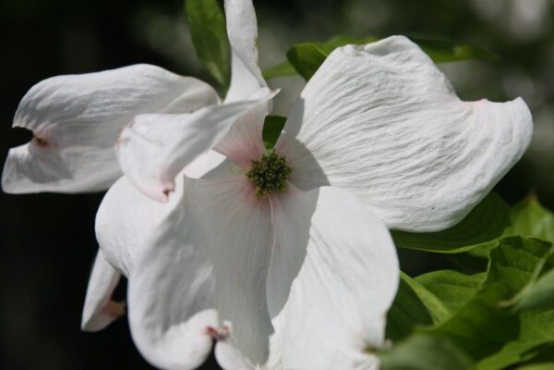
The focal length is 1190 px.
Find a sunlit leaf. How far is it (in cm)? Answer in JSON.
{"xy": [463, 230], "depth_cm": 23.3}
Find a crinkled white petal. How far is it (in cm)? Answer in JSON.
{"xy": [401, 136], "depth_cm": 22.0}
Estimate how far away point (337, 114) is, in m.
0.224
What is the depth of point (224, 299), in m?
0.221
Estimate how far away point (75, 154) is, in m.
0.241
